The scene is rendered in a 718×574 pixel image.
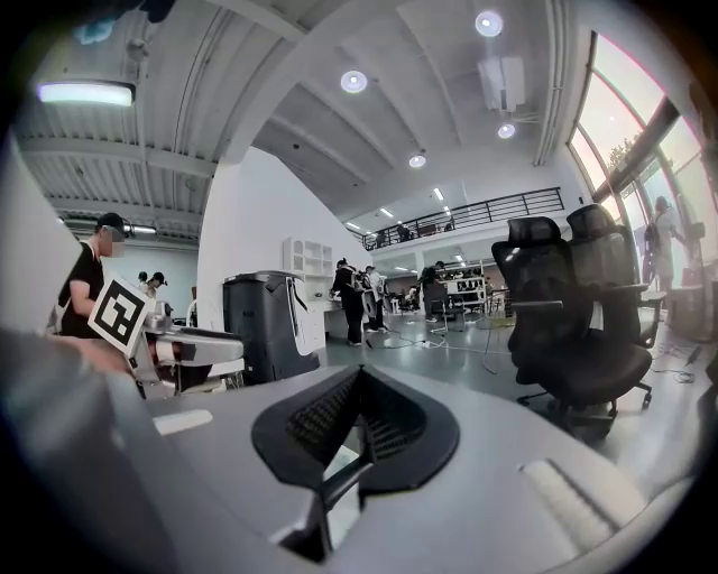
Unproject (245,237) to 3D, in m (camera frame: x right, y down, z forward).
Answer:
(-1.721, -0.665, 2.157)

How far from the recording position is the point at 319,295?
10.343ft

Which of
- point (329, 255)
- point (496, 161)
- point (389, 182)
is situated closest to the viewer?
point (329, 255)

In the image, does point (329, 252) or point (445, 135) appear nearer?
point (329, 252)

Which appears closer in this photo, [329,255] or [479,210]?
[329,255]

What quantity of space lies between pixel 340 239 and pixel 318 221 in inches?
28.48

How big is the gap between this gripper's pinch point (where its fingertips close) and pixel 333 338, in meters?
3.36

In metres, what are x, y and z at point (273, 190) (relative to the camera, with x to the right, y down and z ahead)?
(-1.600, -1.657, 2.616)

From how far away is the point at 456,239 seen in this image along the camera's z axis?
481.9 centimetres

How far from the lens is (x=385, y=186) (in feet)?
20.03

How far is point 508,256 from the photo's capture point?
716 millimetres

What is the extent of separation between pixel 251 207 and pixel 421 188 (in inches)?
215.28

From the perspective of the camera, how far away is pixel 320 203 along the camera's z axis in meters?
3.59

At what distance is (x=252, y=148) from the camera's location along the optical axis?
88.85 inches

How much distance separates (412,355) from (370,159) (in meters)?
6.47

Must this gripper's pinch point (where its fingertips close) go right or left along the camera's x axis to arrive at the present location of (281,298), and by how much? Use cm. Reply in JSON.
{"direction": "left", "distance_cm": 69.6}

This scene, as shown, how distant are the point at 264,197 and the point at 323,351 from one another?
2.70 metres

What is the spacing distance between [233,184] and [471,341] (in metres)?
3.69

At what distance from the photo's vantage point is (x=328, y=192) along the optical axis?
6.76m

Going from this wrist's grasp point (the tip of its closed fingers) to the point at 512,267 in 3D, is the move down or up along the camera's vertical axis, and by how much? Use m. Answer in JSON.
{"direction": "up", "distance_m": 0.129}

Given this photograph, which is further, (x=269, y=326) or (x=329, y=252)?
(x=329, y=252)

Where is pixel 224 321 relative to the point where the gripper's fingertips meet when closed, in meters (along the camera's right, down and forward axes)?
(-1.262, 0.306, 1.188)

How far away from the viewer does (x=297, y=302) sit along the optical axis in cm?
155.0

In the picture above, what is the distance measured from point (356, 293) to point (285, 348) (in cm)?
141.8

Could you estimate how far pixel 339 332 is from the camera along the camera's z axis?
3.26 meters

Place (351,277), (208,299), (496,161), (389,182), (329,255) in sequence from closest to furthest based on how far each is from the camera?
(208,299) → (351,277) → (329,255) → (496,161) → (389,182)

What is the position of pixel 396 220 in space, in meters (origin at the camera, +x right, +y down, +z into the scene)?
(1.592, -2.910, 7.591)
